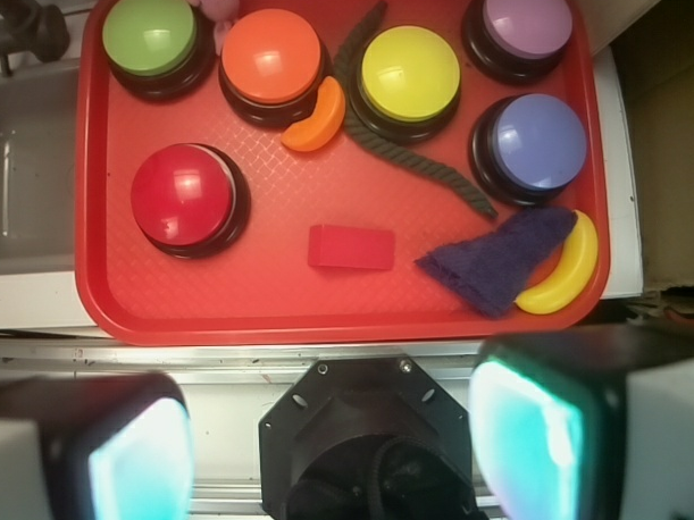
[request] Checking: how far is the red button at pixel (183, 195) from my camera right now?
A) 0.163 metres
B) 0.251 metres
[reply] B)
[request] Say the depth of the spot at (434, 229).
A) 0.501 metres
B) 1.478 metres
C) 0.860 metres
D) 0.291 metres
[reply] D)
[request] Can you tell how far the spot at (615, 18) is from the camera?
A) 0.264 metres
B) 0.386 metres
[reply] A)
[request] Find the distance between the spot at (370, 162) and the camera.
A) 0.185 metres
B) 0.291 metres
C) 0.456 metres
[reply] B)
